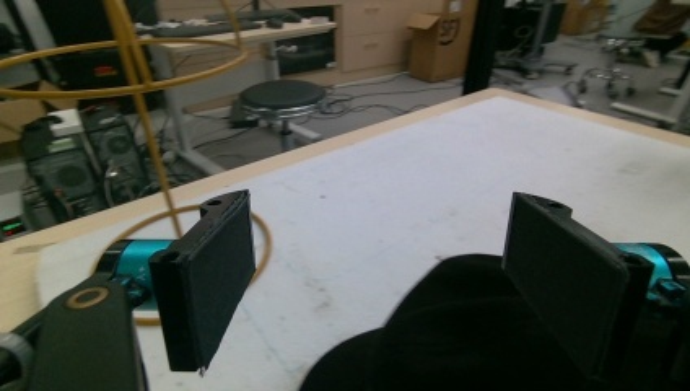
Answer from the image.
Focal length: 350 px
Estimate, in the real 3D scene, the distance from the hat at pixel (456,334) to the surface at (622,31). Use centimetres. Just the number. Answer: 493.5
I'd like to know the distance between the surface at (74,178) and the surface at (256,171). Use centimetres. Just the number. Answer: 108.0
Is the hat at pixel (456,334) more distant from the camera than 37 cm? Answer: no
